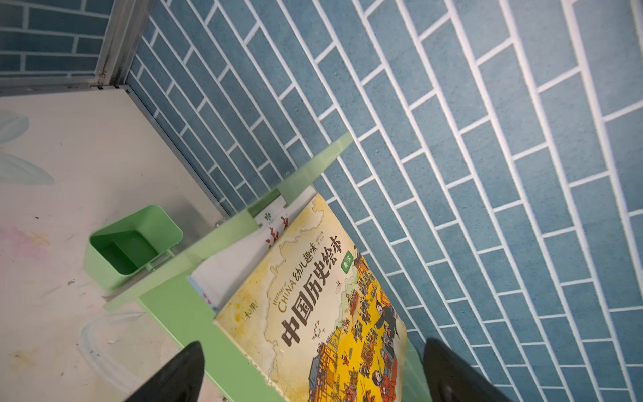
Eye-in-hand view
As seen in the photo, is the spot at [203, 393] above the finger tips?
Nope.

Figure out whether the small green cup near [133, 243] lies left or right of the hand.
Left, judging by the image.

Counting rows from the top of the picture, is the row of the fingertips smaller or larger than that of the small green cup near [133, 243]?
The row number is larger for the fingertips.

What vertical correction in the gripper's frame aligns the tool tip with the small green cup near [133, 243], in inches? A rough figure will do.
The gripper should go 4 inches down.

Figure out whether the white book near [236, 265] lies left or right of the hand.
Left, judging by the image.

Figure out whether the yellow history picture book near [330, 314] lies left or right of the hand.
Right, judging by the image.

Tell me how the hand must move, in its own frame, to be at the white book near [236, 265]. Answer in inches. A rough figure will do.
It's 2 inches left, 1 inch down and 3 inches forward.

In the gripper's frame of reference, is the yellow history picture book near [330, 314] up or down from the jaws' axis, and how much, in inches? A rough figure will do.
You'd move 4 inches down.

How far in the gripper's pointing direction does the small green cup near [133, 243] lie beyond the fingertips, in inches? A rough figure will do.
10 inches ahead.

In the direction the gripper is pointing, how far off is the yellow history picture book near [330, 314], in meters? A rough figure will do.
0.11 meters.

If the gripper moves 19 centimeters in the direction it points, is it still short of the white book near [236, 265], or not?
nope

